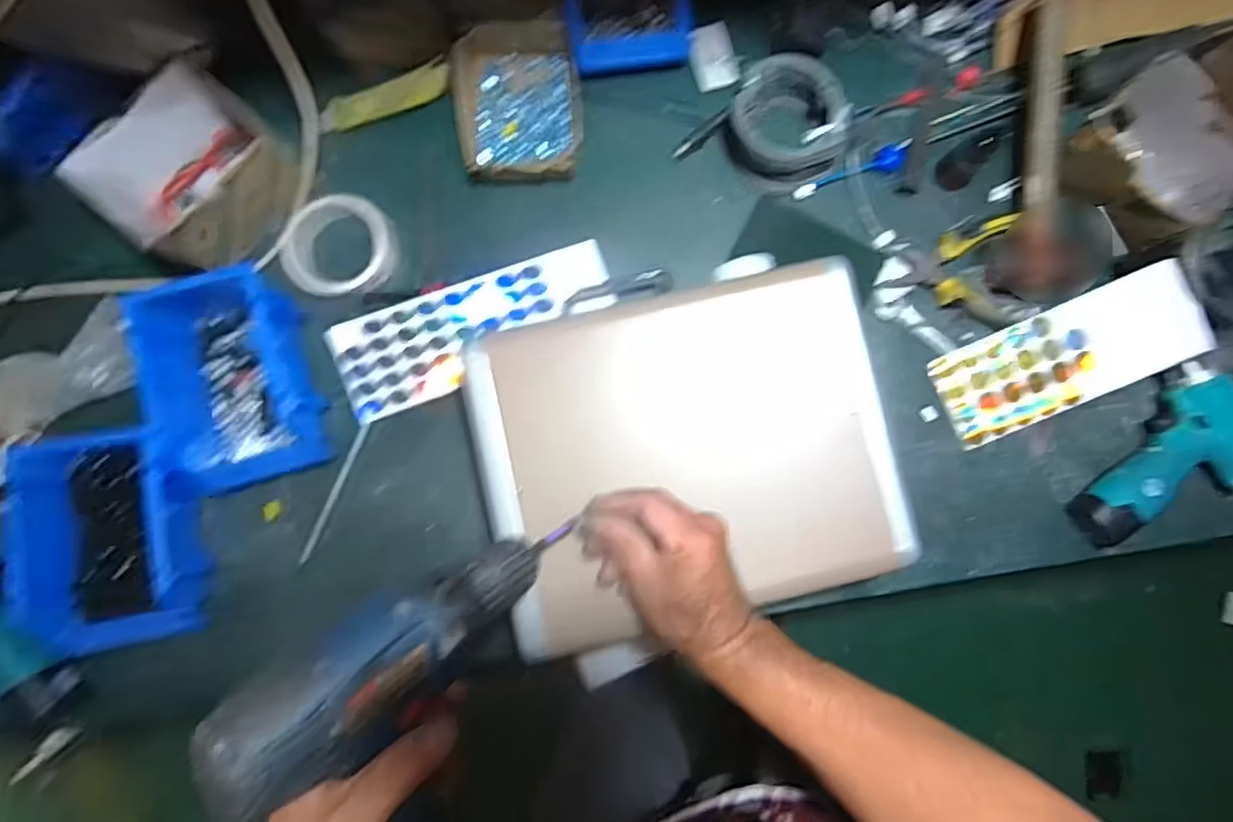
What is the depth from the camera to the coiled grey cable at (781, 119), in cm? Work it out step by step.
Opposite edges: (788, 53), (788, 185)
Actual span parallel to the image plane ≈ 12.9 cm
Span in the image = 185 − 53 = 132 px
Focal length ≈ 670 px
Depth = focal length × actual span ÷ span in the image = 670 × 12.9 ÷ 132 = 65.5 cm
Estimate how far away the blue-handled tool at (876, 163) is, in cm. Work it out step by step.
Opposite edges: (792, 199), (910, 141)
Actual span parallel to the image plane ≈ 13.4 cm
Span in the image = √((910 − 792)² + (199 − 141)²) = 131 px
Depth = focal length × actual span ÷ span in the image = 670 × 13.4 ÷ 131 = 68.5 cm
